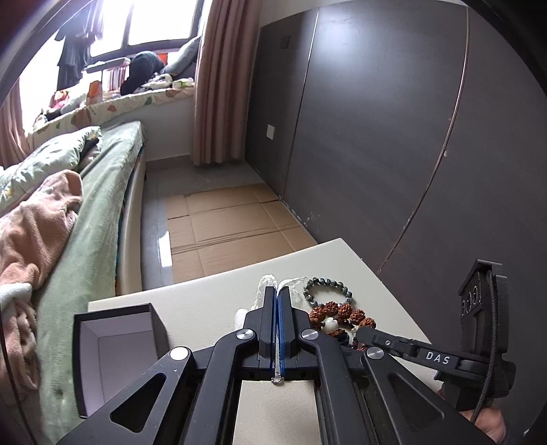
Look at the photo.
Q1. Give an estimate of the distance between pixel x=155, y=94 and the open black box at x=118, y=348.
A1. The open black box at x=118, y=348 lies at a distance from pixel x=155, y=94 of about 1591 millimeters.

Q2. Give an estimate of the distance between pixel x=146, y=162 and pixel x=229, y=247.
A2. Pixel x=229, y=247 lies at a distance from pixel x=146, y=162 of about 1098 millimeters.

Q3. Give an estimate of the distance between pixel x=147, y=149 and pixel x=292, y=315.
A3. Pixel x=292, y=315 lies at a distance from pixel x=147, y=149 of about 1720 millimeters.

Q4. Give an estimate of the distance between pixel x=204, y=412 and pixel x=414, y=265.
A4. Pixel x=414, y=265 lies at a distance from pixel x=204, y=412 of about 718 millimeters.

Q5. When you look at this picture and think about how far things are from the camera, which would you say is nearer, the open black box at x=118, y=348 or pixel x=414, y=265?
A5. Looking at the open black box at x=118, y=348 and pixel x=414, y=265, what sits nearer the lens is the open black box at x=118, y=348.

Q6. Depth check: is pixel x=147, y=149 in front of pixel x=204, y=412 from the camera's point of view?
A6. No.

